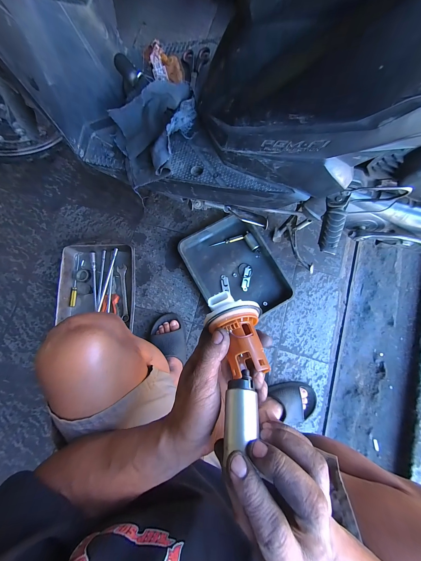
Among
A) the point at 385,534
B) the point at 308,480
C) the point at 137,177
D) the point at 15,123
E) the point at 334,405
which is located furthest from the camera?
the point at 334,405

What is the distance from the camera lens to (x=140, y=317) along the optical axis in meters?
0.681

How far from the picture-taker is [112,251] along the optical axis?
700 mm

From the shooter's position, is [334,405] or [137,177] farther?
[334,405]

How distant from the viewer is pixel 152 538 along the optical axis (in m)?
0.193

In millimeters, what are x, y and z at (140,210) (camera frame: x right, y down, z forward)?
(-261, -262, 752)

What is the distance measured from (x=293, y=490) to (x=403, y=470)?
2.982 feet

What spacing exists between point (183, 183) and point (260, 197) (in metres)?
0.166

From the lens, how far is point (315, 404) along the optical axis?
0.637 meters

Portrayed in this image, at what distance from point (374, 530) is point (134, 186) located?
706mm

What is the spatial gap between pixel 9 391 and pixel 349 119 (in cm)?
106.3

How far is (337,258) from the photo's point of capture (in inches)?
28.79

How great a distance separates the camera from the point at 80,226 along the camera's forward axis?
739mm

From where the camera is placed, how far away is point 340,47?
0.706 feet

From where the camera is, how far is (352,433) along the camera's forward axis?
664 millimetres

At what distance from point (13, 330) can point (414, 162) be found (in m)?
1.089

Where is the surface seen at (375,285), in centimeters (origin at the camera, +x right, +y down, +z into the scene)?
(61.0, 1.7, 74.5)

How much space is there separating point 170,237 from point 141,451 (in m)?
0.626

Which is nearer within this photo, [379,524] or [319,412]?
[379,524]

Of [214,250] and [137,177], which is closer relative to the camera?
[137,177]

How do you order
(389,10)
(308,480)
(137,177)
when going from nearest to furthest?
(308,480)
(389,10)
(137,177)

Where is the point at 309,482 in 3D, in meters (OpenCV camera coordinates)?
(0.067, 0.137, 0.137)

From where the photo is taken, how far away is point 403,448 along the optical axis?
0.670 metres
